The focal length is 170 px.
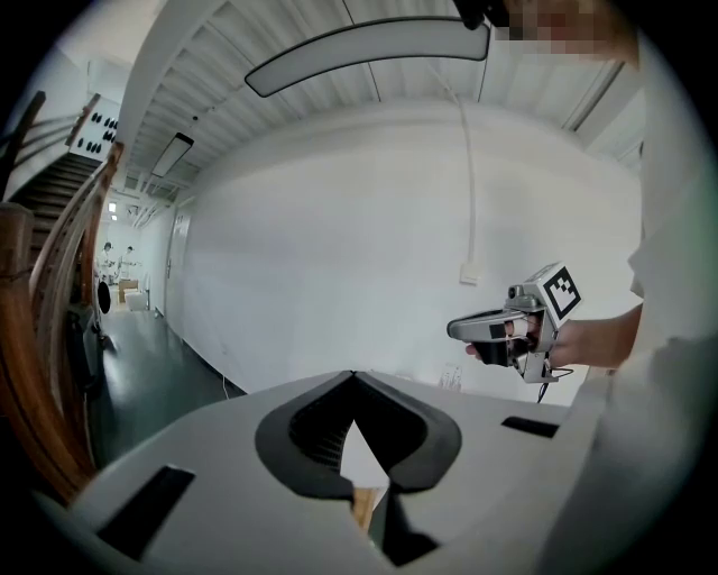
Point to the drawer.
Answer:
(361, 505)

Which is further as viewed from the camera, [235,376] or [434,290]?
[235,376]

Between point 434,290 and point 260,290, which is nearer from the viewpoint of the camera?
point 434,290

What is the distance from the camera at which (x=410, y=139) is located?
841 millimetres

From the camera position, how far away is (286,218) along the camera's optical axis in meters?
1.104

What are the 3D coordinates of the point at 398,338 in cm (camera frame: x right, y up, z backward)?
(21.5, -26.8, -85.7)

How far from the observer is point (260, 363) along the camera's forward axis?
1.168 metres

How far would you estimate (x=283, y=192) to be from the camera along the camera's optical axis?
1127 millimetres

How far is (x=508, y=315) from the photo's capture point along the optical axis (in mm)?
185

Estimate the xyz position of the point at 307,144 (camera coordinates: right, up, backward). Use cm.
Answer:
(-39.4, 113.5, -107.8)

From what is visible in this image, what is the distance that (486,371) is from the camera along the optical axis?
0.708m

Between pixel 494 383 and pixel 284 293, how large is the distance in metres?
1.370

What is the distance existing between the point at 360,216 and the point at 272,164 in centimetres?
103.8

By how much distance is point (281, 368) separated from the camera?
1101 mm

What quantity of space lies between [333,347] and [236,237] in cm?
127.4

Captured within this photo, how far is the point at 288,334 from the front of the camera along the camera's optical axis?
3.533 feet

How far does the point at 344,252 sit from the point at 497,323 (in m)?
0.854

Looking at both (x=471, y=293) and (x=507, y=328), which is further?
(x=471, y=293)
